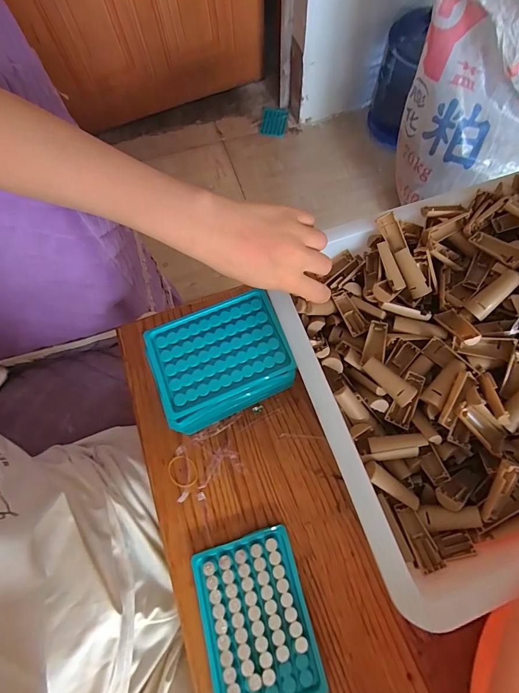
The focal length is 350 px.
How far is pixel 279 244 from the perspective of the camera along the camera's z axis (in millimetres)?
276

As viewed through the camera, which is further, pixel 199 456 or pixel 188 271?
pixel 188 271

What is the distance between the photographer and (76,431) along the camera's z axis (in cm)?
49.9

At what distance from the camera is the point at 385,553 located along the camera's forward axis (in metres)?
0.272

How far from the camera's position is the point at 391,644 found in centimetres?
34.8

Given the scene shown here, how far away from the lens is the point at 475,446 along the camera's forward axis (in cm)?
31.6

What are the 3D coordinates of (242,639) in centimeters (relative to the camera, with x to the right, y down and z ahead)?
(-1.4, 26.0, 34.2)

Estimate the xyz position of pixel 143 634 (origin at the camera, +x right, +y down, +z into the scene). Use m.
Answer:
(-0.113, 0.280, 0.381)

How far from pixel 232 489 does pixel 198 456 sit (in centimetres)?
5.0

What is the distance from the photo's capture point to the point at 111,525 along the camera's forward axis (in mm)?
398

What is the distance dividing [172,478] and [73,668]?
0.506 feet

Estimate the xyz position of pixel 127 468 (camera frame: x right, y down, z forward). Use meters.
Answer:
(-0.153, 0.140, 0.437)

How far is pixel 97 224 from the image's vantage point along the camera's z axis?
0.417 meters

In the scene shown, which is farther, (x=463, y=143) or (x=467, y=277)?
(x=463, y=143)

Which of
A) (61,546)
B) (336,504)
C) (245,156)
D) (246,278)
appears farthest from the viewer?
(245,156)

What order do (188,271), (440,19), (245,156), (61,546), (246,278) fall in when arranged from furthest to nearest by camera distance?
(245,156) → (188,271) → (440,19) → (61,546) → (246,278)

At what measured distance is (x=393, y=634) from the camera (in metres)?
0.349

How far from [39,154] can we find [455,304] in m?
0.365

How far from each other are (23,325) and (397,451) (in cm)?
46.6

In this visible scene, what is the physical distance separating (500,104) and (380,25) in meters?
0.761

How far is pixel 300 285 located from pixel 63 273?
0.938 feet

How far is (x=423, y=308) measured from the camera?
356 mm

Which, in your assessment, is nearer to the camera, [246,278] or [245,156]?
[246,278]
